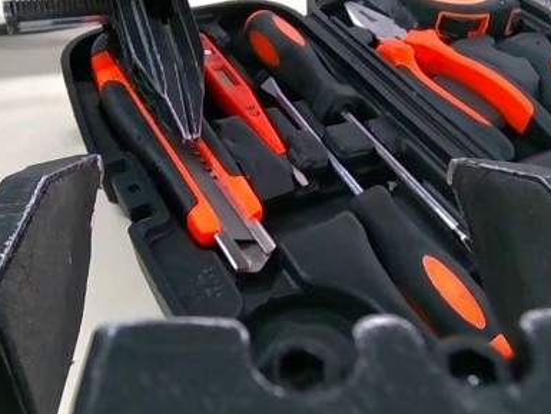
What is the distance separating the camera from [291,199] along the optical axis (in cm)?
23.5

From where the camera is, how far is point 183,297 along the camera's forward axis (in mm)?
191

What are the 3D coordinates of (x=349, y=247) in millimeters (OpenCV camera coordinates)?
(27, 14, 213)

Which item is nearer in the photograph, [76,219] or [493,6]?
[76,219]

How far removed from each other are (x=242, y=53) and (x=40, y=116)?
0.111m

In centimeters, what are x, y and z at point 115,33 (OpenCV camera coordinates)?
(-7.4, -8.0, 25.1)

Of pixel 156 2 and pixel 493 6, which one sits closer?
pixel 156 2

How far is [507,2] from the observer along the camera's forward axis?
33.8 centimetres

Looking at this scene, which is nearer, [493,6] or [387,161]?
[387,161]

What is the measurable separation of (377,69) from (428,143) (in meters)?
0.056

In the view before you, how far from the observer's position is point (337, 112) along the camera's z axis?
268mm

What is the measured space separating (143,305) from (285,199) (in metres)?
0.070

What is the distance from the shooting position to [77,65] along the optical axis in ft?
0.855

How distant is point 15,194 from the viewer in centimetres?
7.2

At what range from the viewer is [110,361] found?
4.8cm

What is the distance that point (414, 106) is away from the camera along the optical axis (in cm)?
27.1

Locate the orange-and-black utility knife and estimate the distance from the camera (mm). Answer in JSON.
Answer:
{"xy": [173, 156], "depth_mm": 226}

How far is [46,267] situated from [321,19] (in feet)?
0.903
